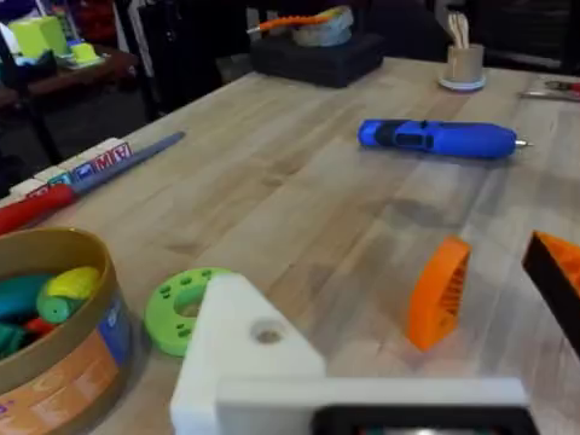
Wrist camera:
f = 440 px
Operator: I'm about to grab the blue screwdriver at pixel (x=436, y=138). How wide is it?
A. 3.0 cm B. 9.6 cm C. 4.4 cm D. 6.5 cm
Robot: C
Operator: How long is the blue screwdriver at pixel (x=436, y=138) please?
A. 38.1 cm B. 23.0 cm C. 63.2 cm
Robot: B
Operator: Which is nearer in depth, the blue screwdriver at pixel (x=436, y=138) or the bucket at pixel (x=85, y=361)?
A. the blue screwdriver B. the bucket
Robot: B
